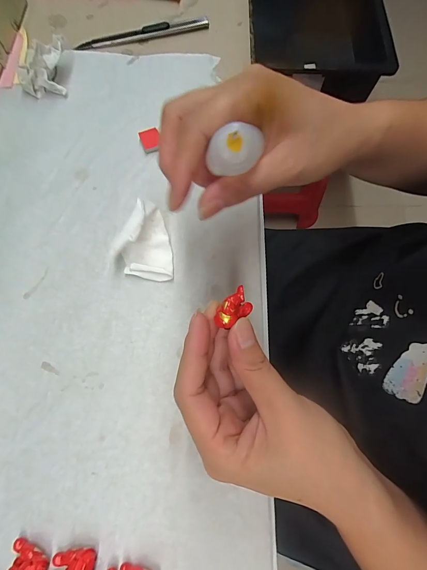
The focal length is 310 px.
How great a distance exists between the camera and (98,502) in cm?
19.1

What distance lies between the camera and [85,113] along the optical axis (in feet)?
0.979

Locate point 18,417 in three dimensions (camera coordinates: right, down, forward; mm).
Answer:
(-131, 89, 208)

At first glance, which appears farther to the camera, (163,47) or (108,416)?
(163,47)

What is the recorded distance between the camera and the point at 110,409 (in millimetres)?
210

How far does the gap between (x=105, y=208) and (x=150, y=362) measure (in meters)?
0.135

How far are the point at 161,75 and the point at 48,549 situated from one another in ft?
1.280

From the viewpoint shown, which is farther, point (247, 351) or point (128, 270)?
point (128, 270)

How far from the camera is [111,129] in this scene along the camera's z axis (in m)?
0.292

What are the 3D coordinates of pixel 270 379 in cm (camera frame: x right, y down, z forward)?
(2.9, 4.8, 15.5)

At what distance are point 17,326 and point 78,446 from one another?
3.84 inches

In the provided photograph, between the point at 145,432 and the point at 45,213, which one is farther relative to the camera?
the point at 45,213

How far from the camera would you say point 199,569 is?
180mm

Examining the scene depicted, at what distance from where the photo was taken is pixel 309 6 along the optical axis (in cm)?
81.2

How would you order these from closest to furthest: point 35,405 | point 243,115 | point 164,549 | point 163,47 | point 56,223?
point 243,115 < point 164,549 < point 35,405 < point 56,223 < point 163,47

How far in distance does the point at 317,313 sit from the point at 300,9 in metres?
0.920

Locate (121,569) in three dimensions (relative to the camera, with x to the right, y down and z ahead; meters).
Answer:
(-0.053, 0.163, 0.177)

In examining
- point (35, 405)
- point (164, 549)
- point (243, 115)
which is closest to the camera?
point (243, 115)

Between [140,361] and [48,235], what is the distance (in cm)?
13.0

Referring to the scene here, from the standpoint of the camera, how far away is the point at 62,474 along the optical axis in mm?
196

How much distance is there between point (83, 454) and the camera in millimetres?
200

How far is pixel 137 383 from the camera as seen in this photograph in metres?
0.215

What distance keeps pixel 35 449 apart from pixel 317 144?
251 millimetres
